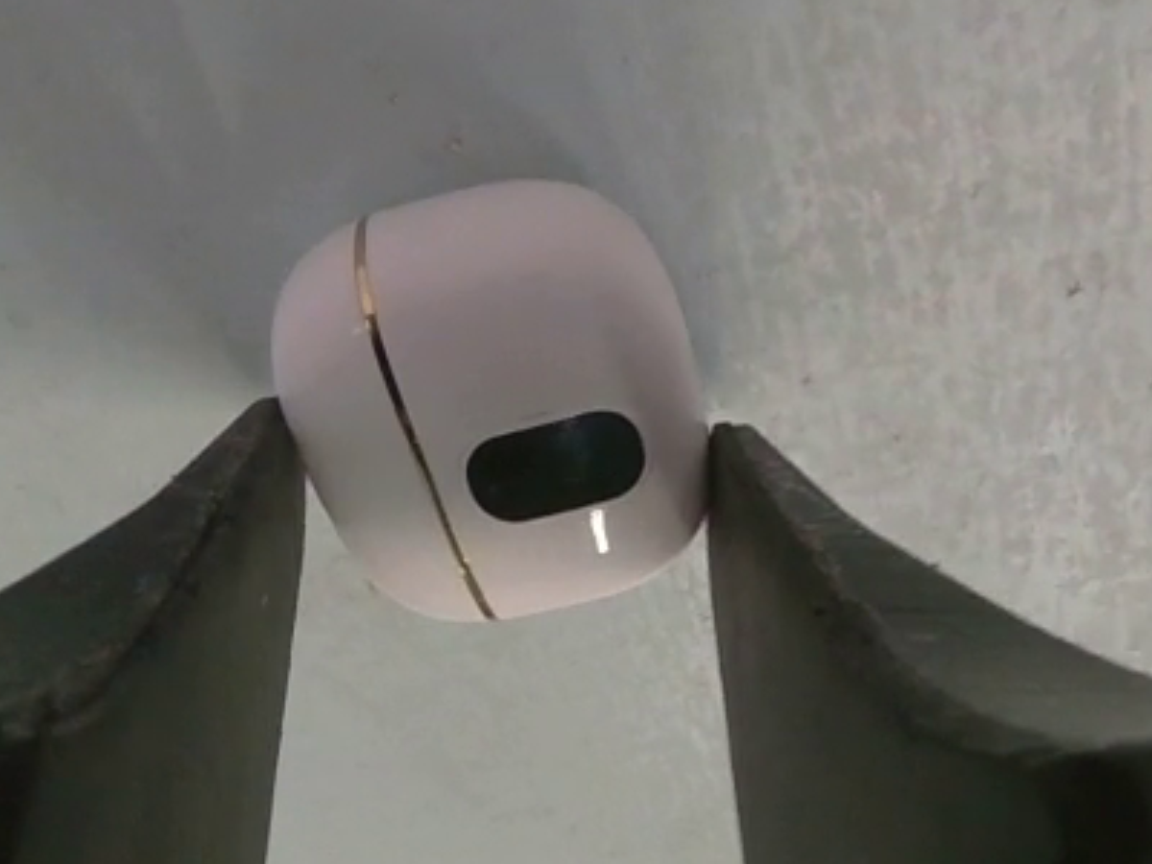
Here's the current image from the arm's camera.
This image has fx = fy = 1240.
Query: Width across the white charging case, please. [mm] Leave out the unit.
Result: 43
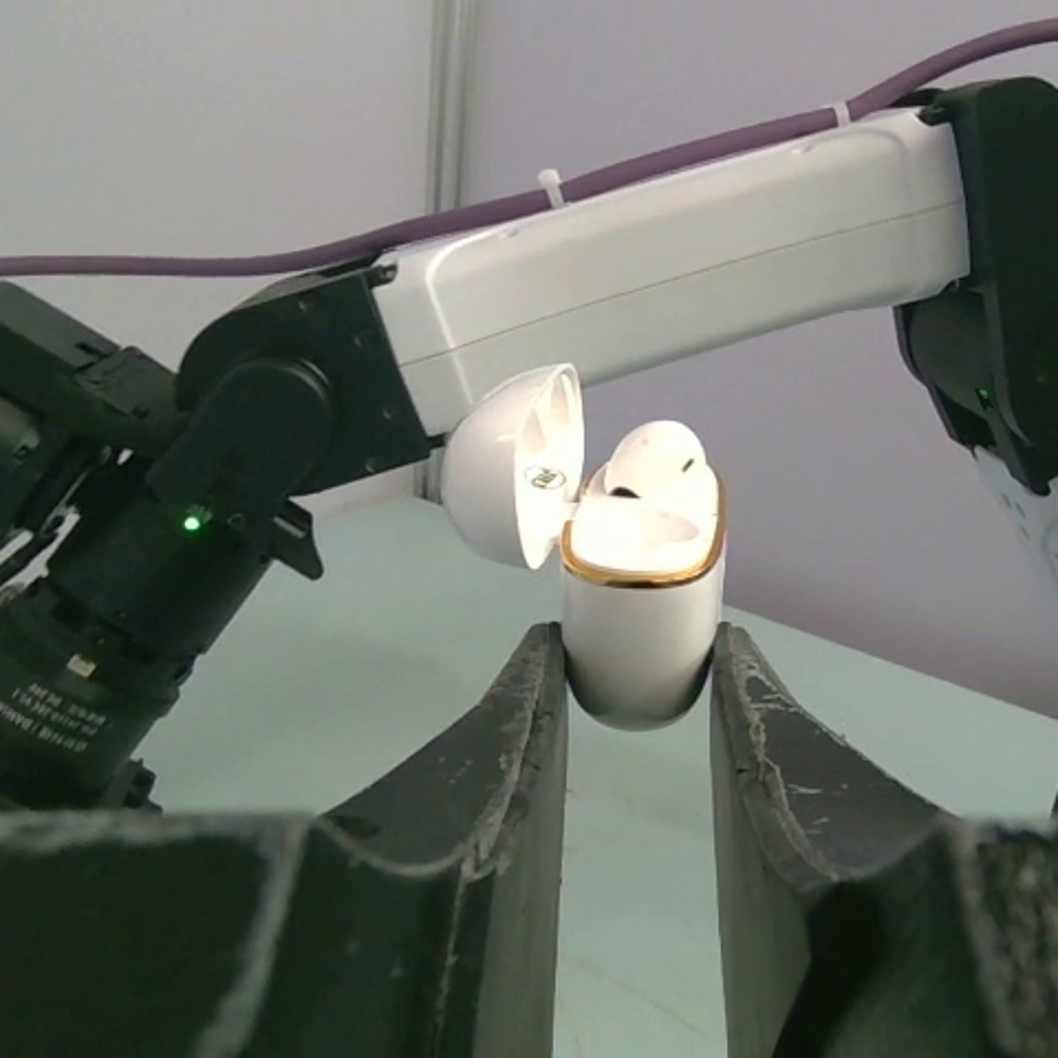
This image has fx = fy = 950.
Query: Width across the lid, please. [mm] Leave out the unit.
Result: 19
